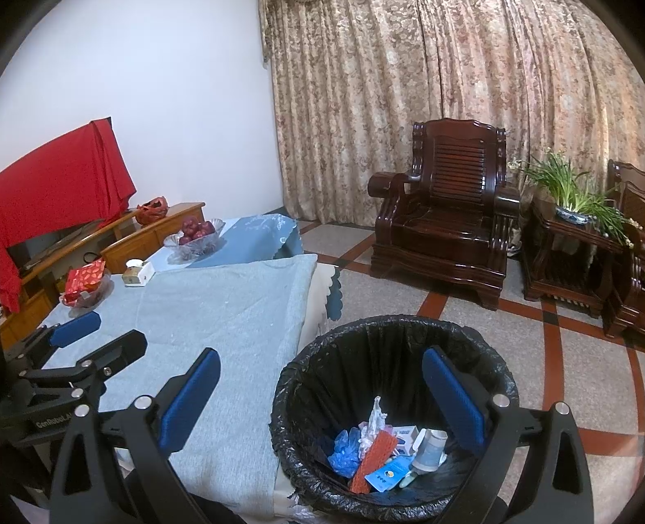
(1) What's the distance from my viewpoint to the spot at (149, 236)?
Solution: 135.0 centimetres
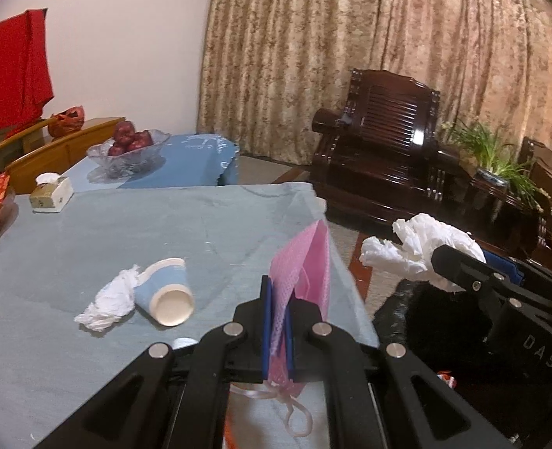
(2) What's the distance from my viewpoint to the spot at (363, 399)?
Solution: 4.5 centimetres
